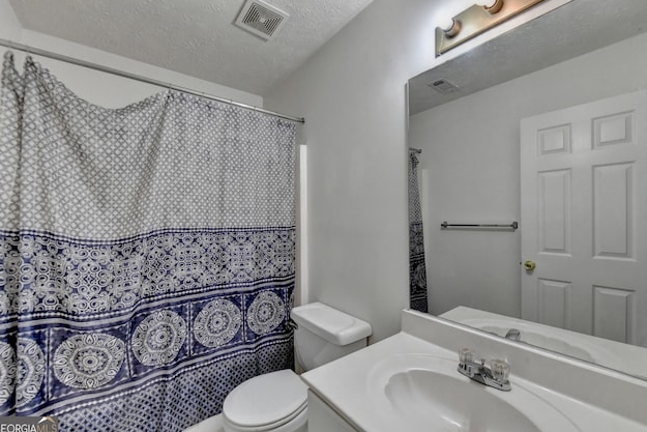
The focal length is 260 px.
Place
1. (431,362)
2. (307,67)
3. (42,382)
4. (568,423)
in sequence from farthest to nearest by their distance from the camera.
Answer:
(307,67) > (42,382) > (431,362) > (568,423)

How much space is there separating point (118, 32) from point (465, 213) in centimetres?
205

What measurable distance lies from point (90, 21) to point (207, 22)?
0.62m

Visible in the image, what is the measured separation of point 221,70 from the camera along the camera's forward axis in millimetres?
1863

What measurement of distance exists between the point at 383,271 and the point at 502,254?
1.59 feet

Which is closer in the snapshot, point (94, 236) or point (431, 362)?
point (431, 362)

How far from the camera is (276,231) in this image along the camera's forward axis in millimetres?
1690

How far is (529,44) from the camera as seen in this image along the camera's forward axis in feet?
2.70

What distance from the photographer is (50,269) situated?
1112 millimetres

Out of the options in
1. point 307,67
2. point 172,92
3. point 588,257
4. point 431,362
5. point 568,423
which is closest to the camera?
point 568,423

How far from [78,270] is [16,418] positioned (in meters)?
0.58

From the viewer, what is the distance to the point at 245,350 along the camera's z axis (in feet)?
5.10

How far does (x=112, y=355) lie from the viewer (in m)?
1.22

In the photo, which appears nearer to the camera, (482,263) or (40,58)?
(482,263)

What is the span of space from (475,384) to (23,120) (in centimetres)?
192

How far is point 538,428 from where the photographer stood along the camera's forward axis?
1.98ft

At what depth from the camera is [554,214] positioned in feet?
2.58

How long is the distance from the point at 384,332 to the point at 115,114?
5.47 feet

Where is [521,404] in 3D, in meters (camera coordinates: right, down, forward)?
(0.51, 0.49, 0.68)

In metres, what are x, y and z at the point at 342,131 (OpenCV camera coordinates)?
(0.10, -0.47, 1.44)

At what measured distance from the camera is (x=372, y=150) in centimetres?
127

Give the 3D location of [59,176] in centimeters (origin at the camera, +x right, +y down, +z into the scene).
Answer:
(-115, -17, 114)

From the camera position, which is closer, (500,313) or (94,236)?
(500,313)
